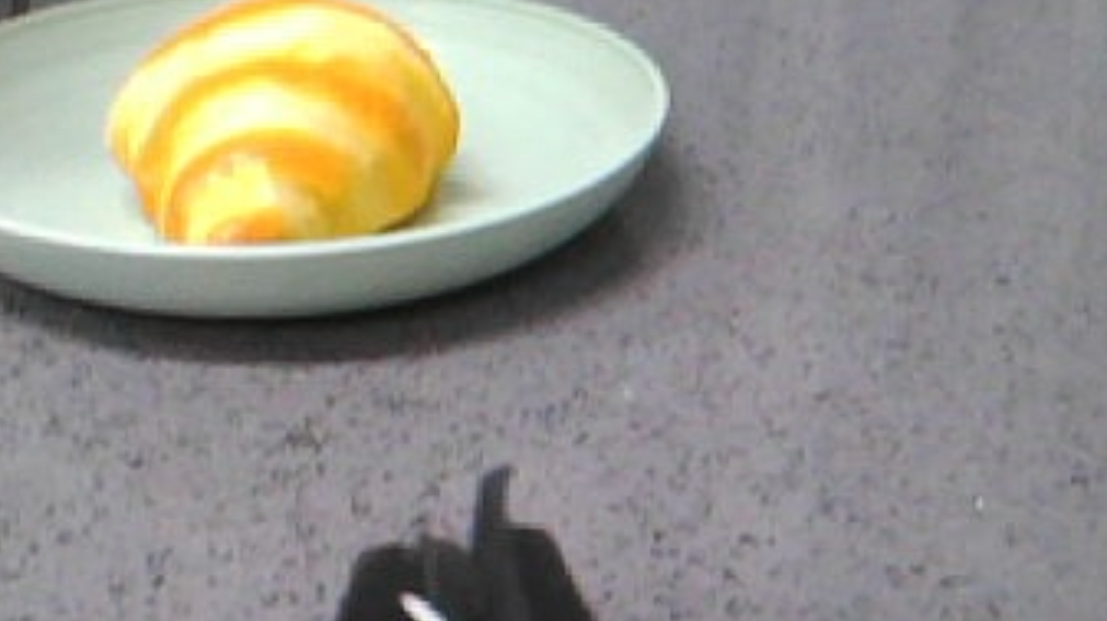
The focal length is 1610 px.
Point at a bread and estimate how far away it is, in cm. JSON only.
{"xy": [287, 116], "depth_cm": 35.2}
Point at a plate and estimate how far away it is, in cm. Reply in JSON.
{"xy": [560, 142], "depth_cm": 43.0}
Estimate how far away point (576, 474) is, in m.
0.298
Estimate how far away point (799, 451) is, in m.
0.305
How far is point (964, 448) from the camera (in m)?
0.305
